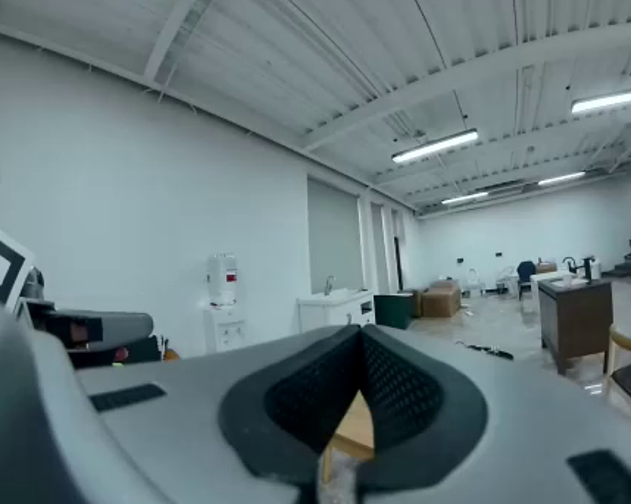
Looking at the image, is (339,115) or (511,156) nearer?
(339,115)

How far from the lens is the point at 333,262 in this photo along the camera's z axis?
3.494m

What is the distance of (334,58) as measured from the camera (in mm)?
1481

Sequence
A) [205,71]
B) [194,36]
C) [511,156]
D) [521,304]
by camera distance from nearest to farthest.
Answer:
[194,36] → [205,71] → [511,156] → [521,304]

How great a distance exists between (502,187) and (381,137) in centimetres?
347.8

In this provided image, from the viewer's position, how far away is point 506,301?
3.763m

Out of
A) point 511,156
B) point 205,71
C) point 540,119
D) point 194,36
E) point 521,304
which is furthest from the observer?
point 521,304

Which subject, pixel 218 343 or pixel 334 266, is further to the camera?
pixel 334 266

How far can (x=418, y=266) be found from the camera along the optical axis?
543.8cm

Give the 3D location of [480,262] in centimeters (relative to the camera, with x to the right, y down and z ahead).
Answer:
(393.0, 38.2, 445.6)

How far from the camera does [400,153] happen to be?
2610 millimetres

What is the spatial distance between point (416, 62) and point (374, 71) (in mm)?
416

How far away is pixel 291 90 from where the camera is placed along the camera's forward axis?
1919 millimetres

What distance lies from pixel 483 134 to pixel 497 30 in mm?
1872

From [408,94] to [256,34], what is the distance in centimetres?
149.4

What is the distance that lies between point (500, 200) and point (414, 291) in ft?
10.044

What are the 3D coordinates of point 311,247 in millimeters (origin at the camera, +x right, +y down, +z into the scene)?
(-65, -60, 3169)

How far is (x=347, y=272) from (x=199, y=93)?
10.517 feet

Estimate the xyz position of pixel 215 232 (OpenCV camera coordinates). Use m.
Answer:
(-0.953, -0.161, 2.094)

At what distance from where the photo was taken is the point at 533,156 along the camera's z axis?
277.8 centimetres

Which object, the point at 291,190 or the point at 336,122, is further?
the point at 291,190

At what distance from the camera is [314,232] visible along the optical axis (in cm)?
324.1

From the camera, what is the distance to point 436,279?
5090 millimetres
